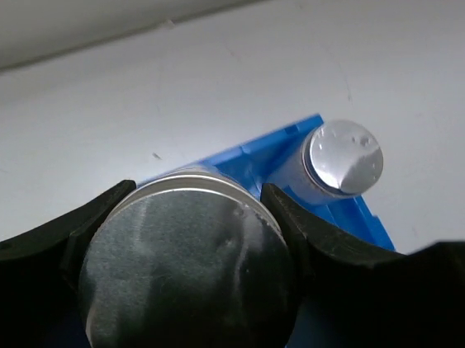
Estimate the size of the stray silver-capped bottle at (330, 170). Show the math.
Physical size ≈ 7.8 cm
Edge pixels: (303, 200), (367, 130)
Size in the image = √((367 - 303)² + (200 - 130)²) = 95 px
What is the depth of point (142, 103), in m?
0.408
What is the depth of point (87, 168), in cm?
38.0
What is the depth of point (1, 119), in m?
0.390
